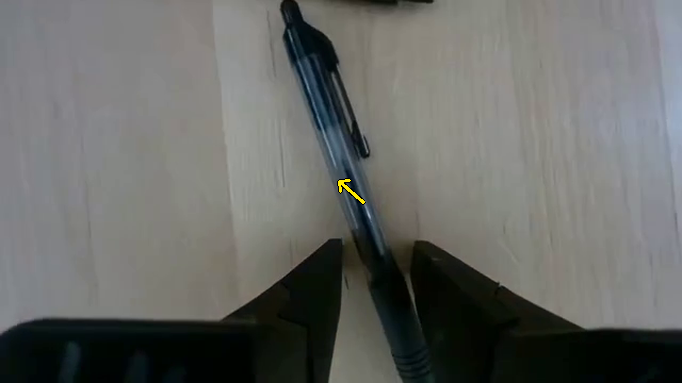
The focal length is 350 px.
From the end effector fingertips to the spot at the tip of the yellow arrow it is 0.030m.
